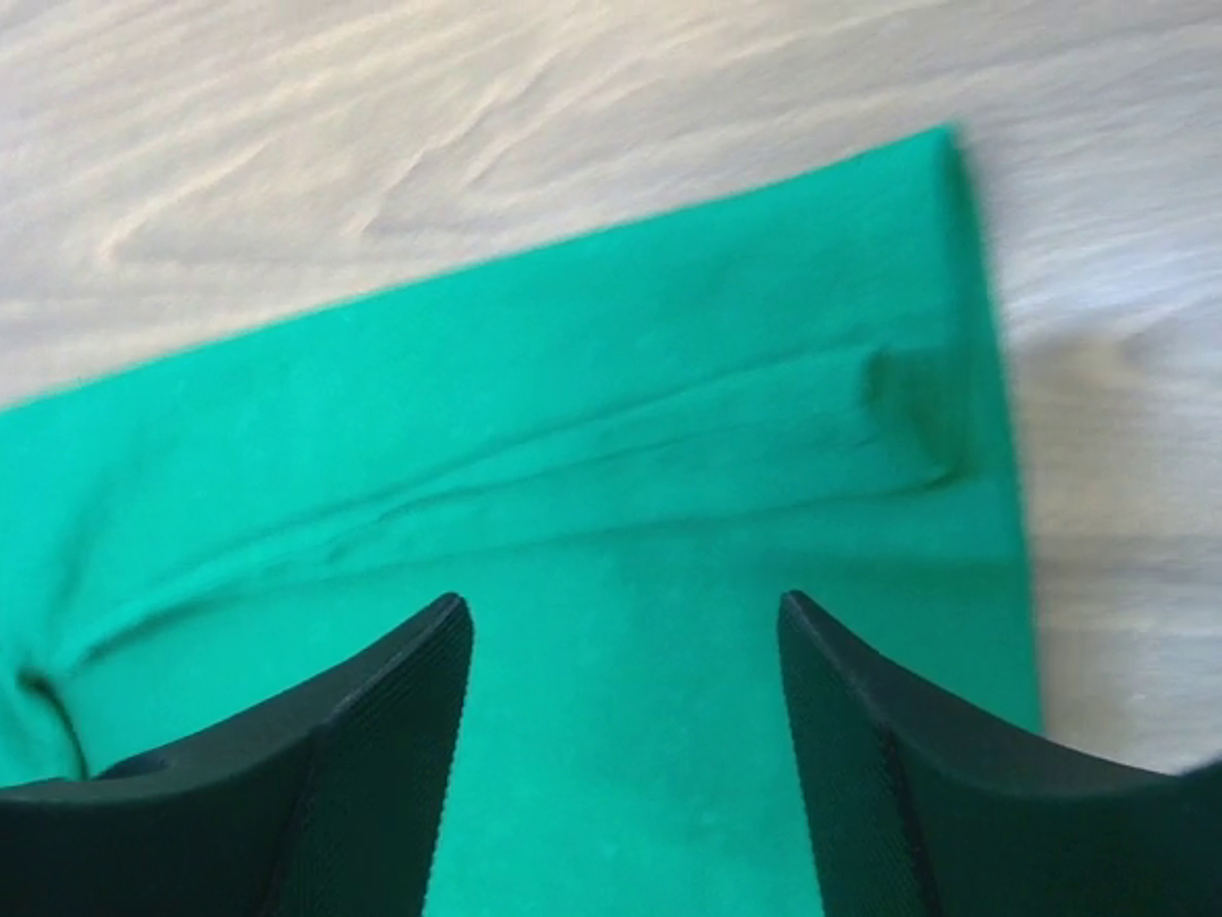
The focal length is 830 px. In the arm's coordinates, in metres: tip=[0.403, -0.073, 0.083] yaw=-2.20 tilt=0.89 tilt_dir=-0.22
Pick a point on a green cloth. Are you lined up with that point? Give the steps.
Green cloth: at (626, 435)
Spot straight below the gripper: (740, 563)
Gap right in the picture ≈ -0.031 m
Gap up in the picture ≈ 0.032 m
Picture right, in the arm's axes = (cos(yaw), sin(yaw)) = (cos(-2.20), sin(-2.20)) = (-0.589, -0.808)
Picture up, in the arm's axes = (-sin(yaw), cos(yaw)) = (0.808, -0.589)
Move = gap right × picture right + gap up × picture up = -0.031 × (-0.589, -0.808) + 0.032 × (0.808, -0.589) = (0.044, 0.006) m
Target = tip + move = (0.403, -0.073) + (0.044, 0.006) = (0.447, -0.067) m
Distance to move = √(0.044² + 0.006²) = 0.044 m
Lined up (within 0.02 m)? 0.044 ≥ 0.02, so no
